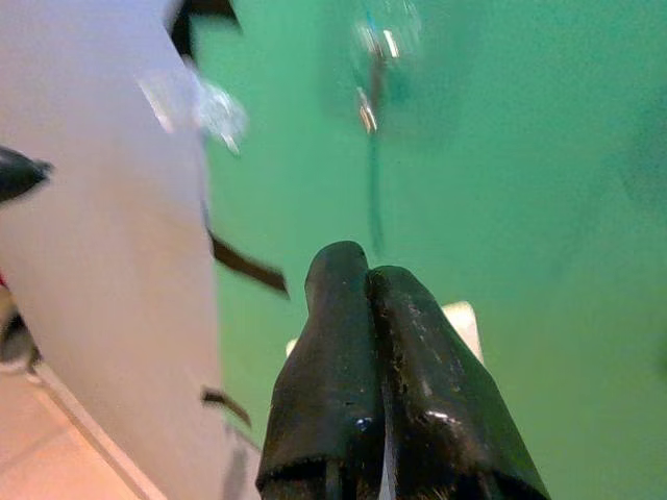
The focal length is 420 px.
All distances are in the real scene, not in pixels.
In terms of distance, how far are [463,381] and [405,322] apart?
0.013 m

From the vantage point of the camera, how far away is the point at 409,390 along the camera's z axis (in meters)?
0.061

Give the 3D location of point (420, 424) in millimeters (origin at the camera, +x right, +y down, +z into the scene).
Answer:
(12, 25, 58)

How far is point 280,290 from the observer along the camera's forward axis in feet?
0.713

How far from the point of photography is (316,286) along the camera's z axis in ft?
0.266

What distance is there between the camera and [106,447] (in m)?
0.760

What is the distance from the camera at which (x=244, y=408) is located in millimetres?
304

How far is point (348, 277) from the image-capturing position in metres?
0.080

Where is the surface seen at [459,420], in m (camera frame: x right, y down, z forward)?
(0.017, 0.023, 0.056)

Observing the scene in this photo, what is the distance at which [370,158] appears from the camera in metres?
0.150

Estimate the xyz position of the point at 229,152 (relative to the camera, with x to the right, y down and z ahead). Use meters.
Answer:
(-0.050, -0.045, 0.204)

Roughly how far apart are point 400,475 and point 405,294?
2.9cm

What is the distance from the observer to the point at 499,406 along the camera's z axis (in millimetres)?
60

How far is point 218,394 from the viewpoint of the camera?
327 mm
